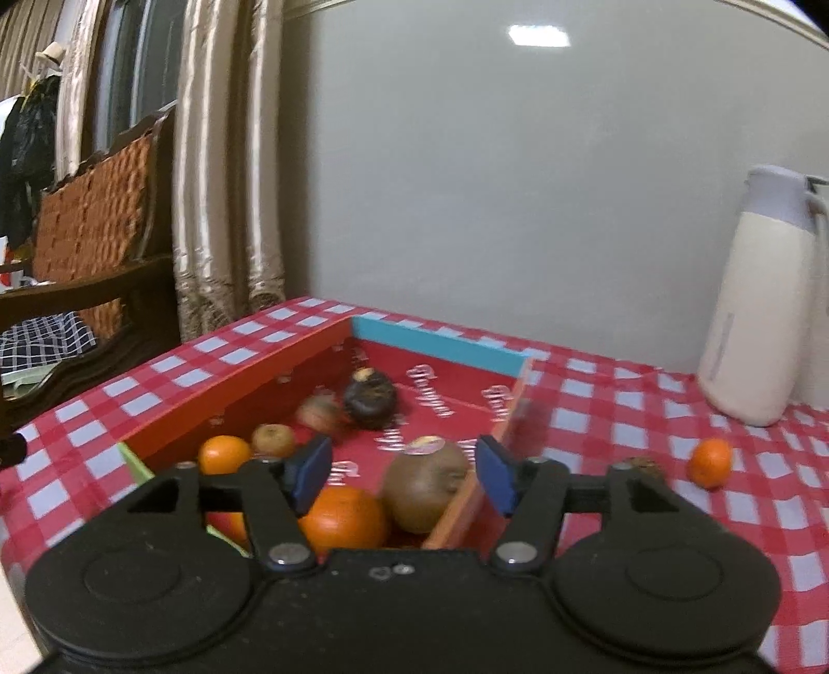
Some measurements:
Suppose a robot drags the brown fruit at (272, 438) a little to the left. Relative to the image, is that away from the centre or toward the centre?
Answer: Away from the centre.
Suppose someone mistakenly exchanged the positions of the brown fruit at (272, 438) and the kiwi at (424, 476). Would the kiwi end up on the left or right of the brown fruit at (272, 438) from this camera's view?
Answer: Left.
